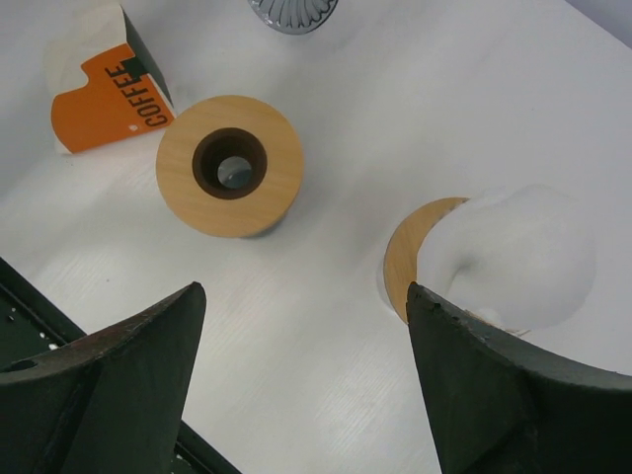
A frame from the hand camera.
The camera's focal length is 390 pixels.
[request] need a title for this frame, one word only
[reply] Coffee
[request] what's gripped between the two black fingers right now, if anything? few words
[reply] nothing, jaws are open
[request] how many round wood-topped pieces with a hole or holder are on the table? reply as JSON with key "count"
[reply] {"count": 2}
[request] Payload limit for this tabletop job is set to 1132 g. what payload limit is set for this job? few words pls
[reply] 1132 g
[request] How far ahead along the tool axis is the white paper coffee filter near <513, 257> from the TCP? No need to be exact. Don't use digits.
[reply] six centimetres
